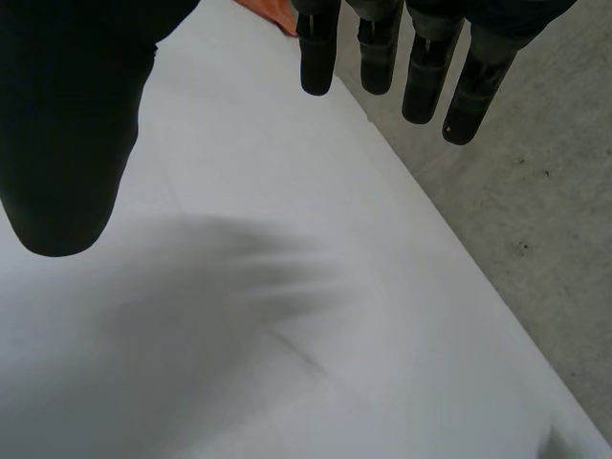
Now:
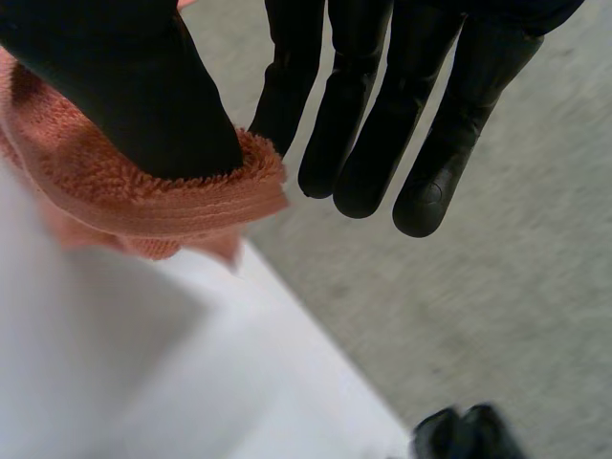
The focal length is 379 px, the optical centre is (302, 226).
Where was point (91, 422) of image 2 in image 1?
[326, 281]
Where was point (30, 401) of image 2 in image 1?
[282, 246]
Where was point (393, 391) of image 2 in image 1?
[577, 370]
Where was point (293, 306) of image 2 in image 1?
[465, 257]
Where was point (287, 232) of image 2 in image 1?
[467, 180]
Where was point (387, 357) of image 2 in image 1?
[575, 330]
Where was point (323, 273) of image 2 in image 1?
[505, 227]
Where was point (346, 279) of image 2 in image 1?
[534, 237]
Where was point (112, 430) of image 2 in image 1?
[342, 295]
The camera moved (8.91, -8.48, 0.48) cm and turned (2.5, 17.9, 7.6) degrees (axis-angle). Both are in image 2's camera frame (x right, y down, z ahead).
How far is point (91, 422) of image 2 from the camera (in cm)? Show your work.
Match in image 1: (326, 281)
Lens distortion: small
Corrected for the turn = (326, 281) rotated by (-2.5, -17.9, -7.6) degrees = (214, 304)
Shift in x = 214 - 91 = 123 px
Pixels from centre = 214 - 302 = -88 px
Depth = (focal length * move right - pixels from centre * move ahead) / shift = (379 * 8.91 - (-88) * 0.48) / 123 = (3376.89 - (-42.24)) / 123 = 3419.13 / 123 = 27.8 cm
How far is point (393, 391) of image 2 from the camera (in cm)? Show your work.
Match in image 1: (577, 370)
Lens distortion: small
Corrected for the turn = (577, 370) rotated by (-2.5, -17.9, -7.6) degrees = (443, 340)
Shift in y = 340 - 391 = -51 px
Pixels from centre = 340 - 226 = 114 px
Depth = (focal length * move down - pixels from centre * move ahead) / shift = (379 * (-8.48) - 114 * 0.48) / (-51) = (-3213.92 - 54.72) / (-51) = -3268.64 / (-51) = 64.1 cm
